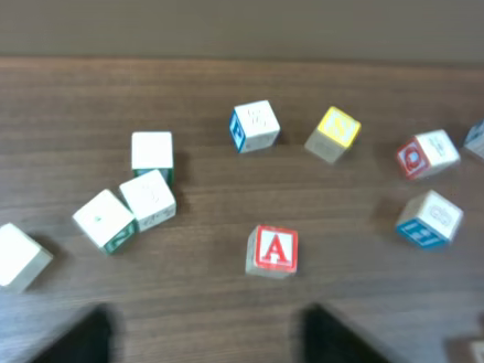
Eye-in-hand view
<question>Would shifting the red-faced cube at pixel (271, 249) a little to the left in the picture bring it closer to the green-faced cube at pixel (105, 220) there?
[A] yes [B] no</question>
<answer>A</answer>
<question>To widen the gap between the blue-lettered cube at pixel (428, 222) and the red-faced cube at pixel (271, 249), which way in the picture should the blue-lettered cube at pixel (428, 222) be slid, left or right?
[A] left [B] right</question>
<answer>B</answer>
<question>Is 'go left' good advice for getting the gripper to the blue-lettered cube at pixel (428, 222), judging by the camera view?
[A] no [B] yes</question>
<answer>A</answer>
<question>Dragging the green-faced cube at pixel (105, 220) to the left in the image: toward the centre or away from the centre?
[A] away from the centre [B] toward the centre</question>
<answer>A</answer>
